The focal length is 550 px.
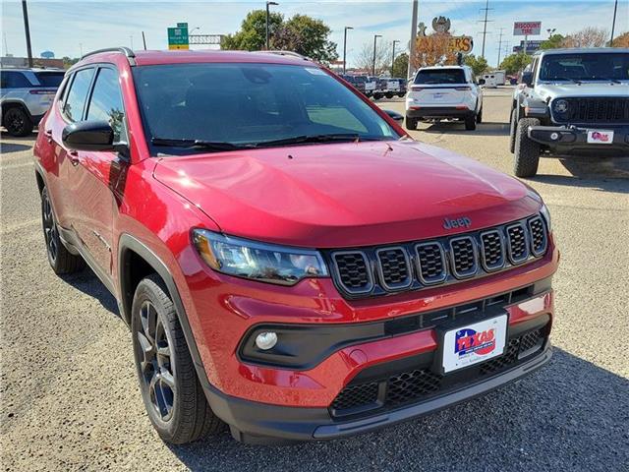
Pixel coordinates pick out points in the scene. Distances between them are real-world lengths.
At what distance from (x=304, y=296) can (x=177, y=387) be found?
74cm

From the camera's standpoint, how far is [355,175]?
7.66ft

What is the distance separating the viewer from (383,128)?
3.42m

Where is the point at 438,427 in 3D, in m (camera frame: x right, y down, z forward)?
(0.58, 0.89, 2.57)

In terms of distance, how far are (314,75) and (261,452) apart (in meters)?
2.40

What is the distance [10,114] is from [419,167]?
1567 cm

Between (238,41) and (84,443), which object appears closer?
(84,443)

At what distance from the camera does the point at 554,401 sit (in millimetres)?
2791

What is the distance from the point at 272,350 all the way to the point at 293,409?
0.73ft

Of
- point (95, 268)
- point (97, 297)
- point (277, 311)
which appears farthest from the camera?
point (97, 297)

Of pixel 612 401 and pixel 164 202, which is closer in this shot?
pixel 164 202

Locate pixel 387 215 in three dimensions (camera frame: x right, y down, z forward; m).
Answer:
(0.26, -0.07, 1.98)

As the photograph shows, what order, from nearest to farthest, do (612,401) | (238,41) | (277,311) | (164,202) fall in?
(277,311) < (164,202) < (612,401) < (238,41)

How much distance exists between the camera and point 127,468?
7.70ft

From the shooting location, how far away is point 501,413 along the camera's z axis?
2.69m

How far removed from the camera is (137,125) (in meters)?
2.69

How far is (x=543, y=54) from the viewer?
930cm

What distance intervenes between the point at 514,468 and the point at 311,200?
1422 mm

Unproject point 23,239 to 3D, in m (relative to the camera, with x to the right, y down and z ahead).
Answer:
(-3.03, 0.04, 5.73)

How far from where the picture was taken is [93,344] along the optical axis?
3432mm

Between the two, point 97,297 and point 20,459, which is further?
point 97,297

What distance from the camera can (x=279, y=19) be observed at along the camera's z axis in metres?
60.0

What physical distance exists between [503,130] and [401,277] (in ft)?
50.9
